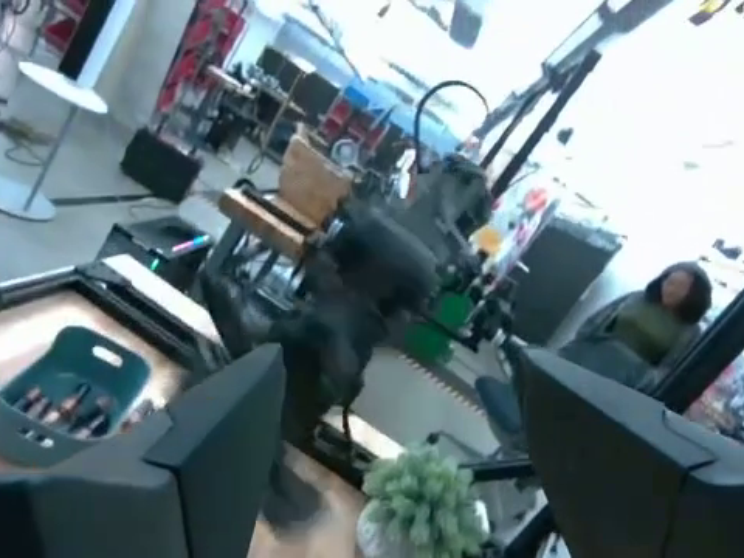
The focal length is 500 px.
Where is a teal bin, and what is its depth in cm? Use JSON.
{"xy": [84, 358], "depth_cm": 55.6}
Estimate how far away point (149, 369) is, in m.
0.553
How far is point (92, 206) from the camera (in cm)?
316.5
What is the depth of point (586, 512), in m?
0.078
